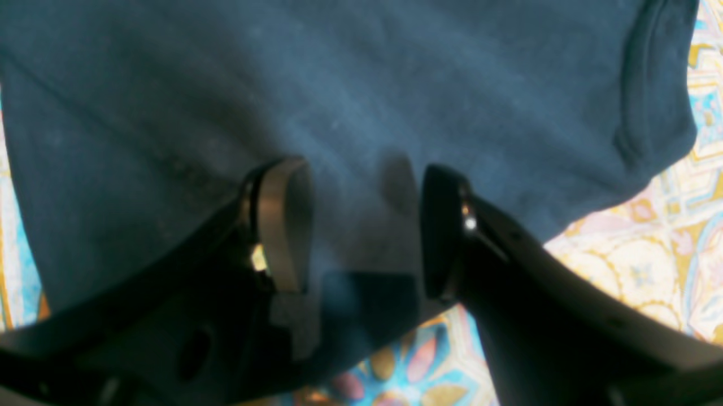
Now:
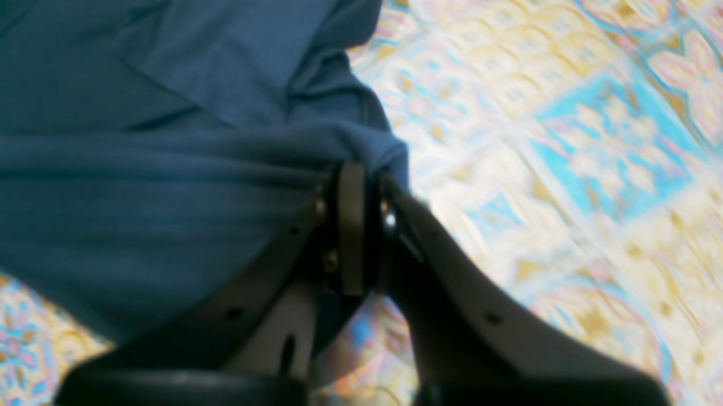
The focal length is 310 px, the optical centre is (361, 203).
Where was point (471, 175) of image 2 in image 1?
[710, 57]
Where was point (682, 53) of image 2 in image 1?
out of view
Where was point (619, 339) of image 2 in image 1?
out of view
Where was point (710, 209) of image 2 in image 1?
out of view
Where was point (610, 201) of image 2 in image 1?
out of view
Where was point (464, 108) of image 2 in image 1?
out of view
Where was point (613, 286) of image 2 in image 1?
out of view
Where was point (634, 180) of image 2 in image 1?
out of view
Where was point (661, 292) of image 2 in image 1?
out of view
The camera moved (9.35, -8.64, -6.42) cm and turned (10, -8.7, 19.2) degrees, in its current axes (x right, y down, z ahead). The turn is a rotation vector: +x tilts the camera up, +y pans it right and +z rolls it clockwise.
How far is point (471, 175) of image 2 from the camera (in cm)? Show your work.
Same point in image 1: (710, 57)
Lens distortion: too large to triangulate
Depth ~ 20.4 cm
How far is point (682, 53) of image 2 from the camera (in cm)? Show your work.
Same point in image 1: out of view, so can't triangulate
Depth ~ 20.6 cm
